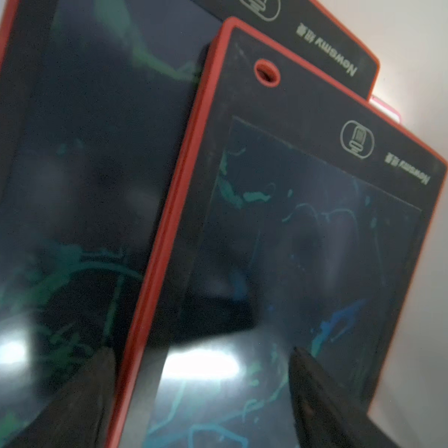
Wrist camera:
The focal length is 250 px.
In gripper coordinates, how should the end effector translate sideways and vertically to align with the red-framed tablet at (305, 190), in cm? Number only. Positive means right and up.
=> (4.7, 5.0)
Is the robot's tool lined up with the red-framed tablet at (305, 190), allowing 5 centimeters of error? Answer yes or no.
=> no
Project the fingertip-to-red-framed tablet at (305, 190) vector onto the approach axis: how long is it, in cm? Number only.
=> 4.0
